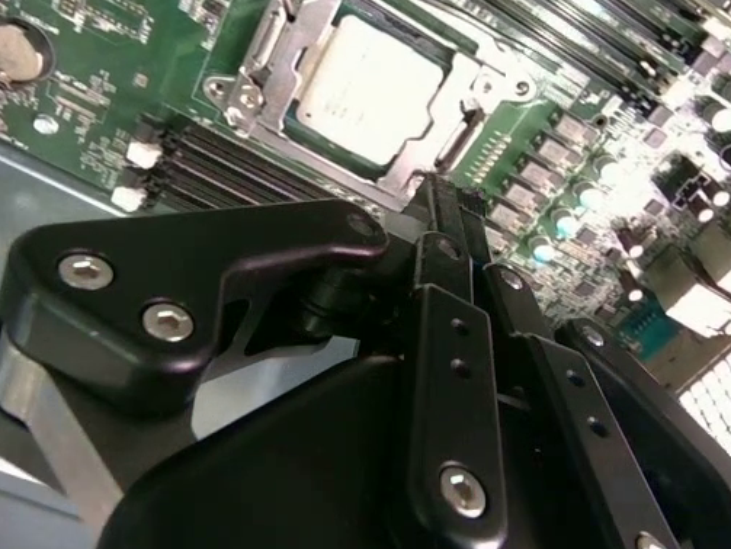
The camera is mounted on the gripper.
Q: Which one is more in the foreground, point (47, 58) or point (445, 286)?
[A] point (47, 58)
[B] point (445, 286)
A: B
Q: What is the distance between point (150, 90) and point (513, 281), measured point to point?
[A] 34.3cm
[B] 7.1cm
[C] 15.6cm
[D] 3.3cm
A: C
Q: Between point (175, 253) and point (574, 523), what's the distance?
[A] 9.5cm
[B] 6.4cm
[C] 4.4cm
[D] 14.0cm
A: B
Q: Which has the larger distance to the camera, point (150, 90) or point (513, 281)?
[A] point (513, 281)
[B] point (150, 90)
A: B
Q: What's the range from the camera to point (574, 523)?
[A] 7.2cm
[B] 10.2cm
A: A
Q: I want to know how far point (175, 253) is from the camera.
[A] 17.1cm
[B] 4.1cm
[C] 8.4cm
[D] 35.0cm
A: C
